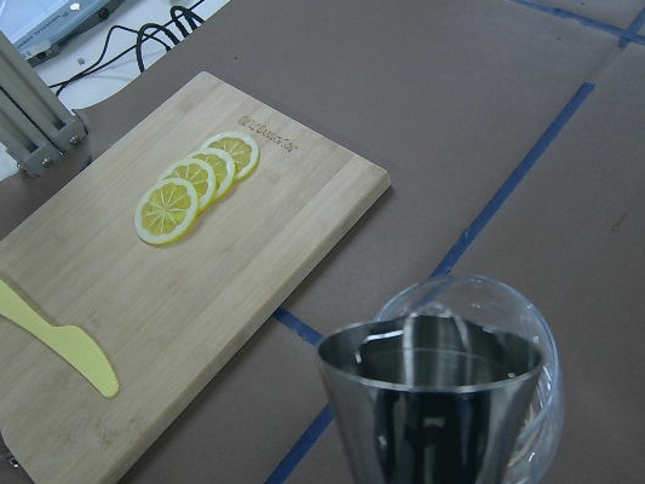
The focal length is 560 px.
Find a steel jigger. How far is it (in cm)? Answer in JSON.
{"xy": [431, 392], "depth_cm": 16.5}
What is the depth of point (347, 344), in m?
0.214
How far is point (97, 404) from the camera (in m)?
0.388
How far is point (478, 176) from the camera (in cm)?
46.1
